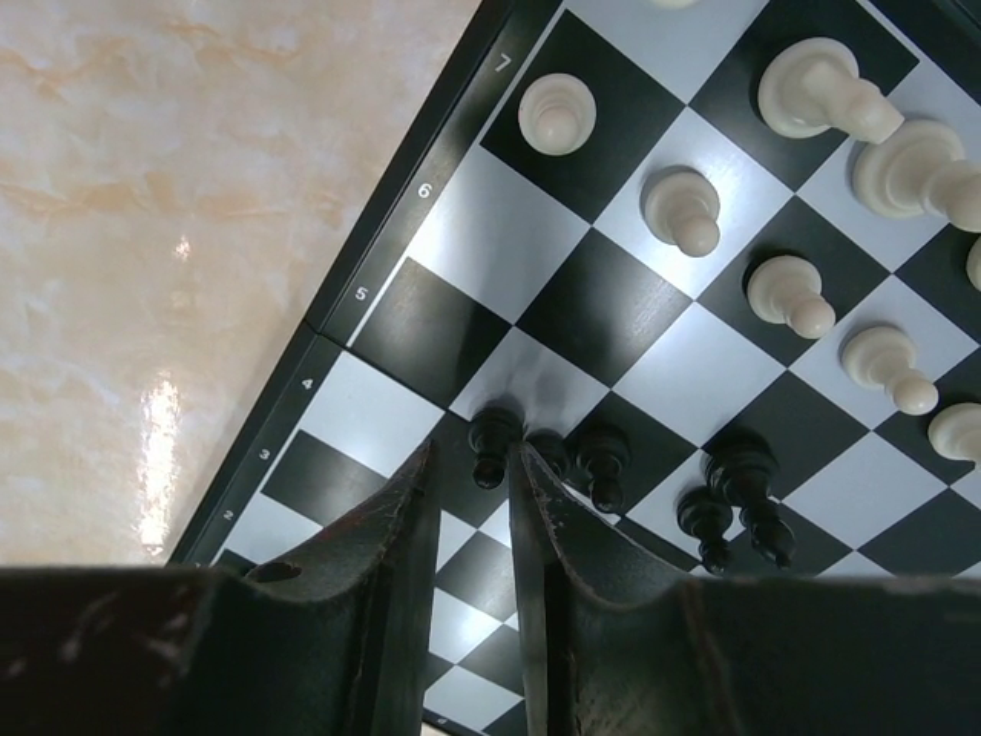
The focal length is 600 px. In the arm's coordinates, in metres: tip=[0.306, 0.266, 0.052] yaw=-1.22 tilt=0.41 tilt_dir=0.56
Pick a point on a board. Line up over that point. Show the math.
Board: at (501, 269)
Where the gripper would land: (481, 423)
Gap right in the picture ≈ 0.005 m
Gap up in the picture ≈ 0.042 m
Picture right, in the arm's axes = (cos(yaw), sin(yaw)) = (cos(-1.22), sin(-1.22)) = (0.344, -0.939)
Picture up, in the arm's axes = (-sin(yaw), cos(yaw)) = (0.939, 0.344)
Move = gap right × picture right + gap up × picture up = 0.005 × (0.344, -0.939) + 0.042 × (0.939, 0.344) = (0.041, 0.010) m
Goal = tip + move = (0.306, 0.266) + (0.041, 0.010) = (0.347, 0.276) m
Distance to move = √(0.041² + 0.010²) = 0.042 m
Already lined up (within 0.02 m)? 0.042 ≥ 0.02, so no
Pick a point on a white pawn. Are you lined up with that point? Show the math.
White pawn: at (880, 353)
Where the gripper would land: (481, 423)
Gap right in the picture ≈ 0.094 m
Gap up in the picture ≈ 0.028 m
Picture right, in the arm's axes = (cos(yaw), sin(yaw)) = (cos(-1.22), sin(-1.22)) = (0.344, -0.939)
Picture up, in the arm's axes = (-sin(yaw), cos(yaw)) = (0.939, 0.344)
Move = gap right × picture right + gap up × picture up = 0.094 × (0.344, -0.939) + 0.028 × (0.939, 0.344) = (0.059, -0.079) m
Goal = tip + move = (0.306, 0.266) + (0.059, -0.079) = (0.365, 0.187) m
Distance to move = √(0.059² + (-0.079)²) = 0.099 m
Lined up (within 0.02 m)? 0.099 ≥ 0.02, so no
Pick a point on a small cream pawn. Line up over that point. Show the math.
Small cream pawn: at (955, 428)
Where the gripper would land: (481, 423)
Gap right in the picture ≈ 0.120 m
Gap up in the picture ≈ 0.008 m
Picture right, in the arm's axes = (cos(yaw), sin(yaw)) = (cos(-1.22), sin(-1.22)) = (0.344, -0.939)
Picture up, in the arm's axes = (-sin(yaw), cos(yaw)) = (0.939, 0.344)
Move = gap right × picture right + gap up × picture up = 0.120 × (0.344, -0.939) + 0.008 × (0.939, 0.344) = (0.049, -0.110) m
Goal = tip + move = (0.306, 0.266) + (0.049, -0.110) = (0.355, 0.156) m
Distance to move = √(0.049² + (-0.110)²) = 0.120 m
Already lined up (within 0.02 m)? 0.120 ≥ 0.02, so no
